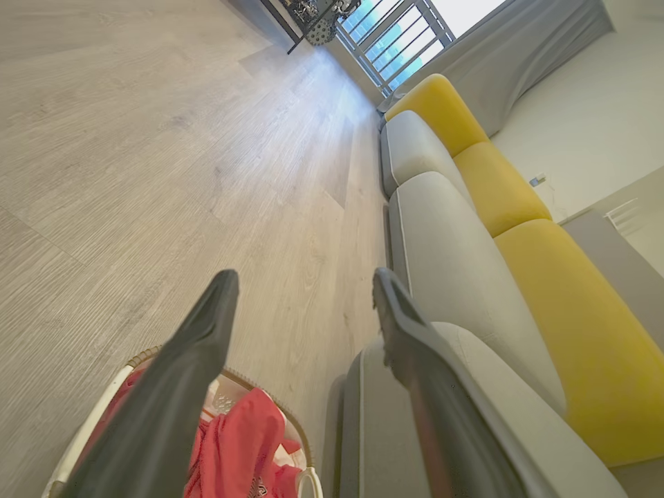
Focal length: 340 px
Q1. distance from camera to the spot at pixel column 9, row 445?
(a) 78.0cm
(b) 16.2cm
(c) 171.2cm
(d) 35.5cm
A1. d

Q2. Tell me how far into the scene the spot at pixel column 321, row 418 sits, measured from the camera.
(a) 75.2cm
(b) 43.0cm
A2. a

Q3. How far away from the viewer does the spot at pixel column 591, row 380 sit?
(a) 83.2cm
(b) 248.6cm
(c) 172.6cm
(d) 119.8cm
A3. d

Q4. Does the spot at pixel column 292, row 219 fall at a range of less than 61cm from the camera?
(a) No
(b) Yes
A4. a

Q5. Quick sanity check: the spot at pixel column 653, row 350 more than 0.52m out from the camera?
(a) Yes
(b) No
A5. a

